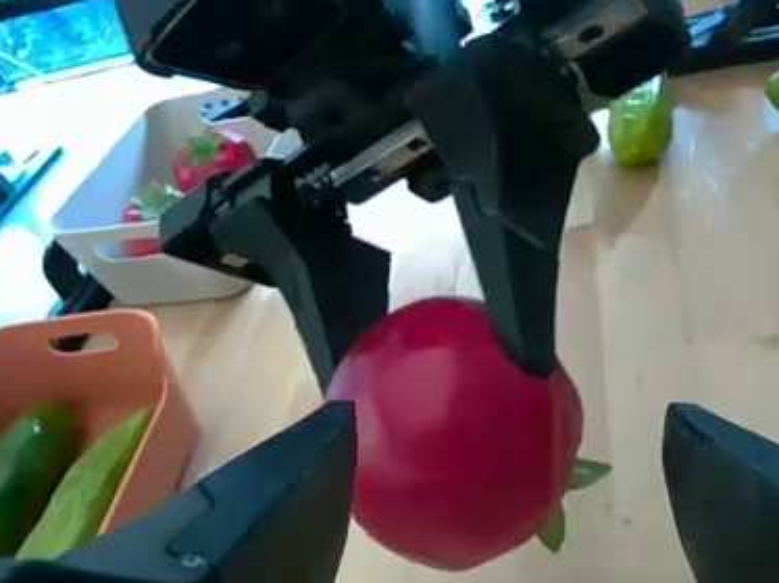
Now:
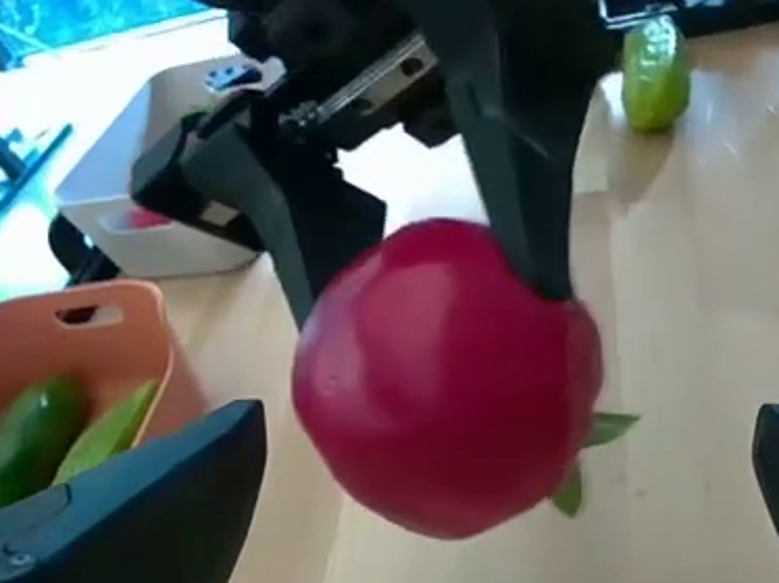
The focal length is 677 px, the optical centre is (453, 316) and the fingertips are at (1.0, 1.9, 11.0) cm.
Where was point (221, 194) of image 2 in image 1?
[240, 250]
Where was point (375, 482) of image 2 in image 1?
[393, 525]
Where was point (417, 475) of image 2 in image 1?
[427, 521]
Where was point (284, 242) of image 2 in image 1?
[302, 299]
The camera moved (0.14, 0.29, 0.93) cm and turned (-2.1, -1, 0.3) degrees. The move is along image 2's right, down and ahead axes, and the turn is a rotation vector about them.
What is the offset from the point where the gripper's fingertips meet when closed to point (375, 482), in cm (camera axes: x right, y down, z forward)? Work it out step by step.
Same point in image 1: (393, 525)
Lens distortion: too large to triangulate
Depth ≈ 13.2 cm
Right of the camera = (x - centre x) × depth / focal length = (375 - 453) × 13.2 / 677 = -1.5 cm
Down from the camera = (y - centre y) × depth / focal length = (482 - 316) × 13.2 / 677 = 3.2 cm
Offset = (right, down, depth) - fingertips = (-1.5, 3.2, 13.2) - (1.0, 1.9, 11.0) = (-2.5, 1.3, 2.2) cm
Is that point where the fingertips would close? no
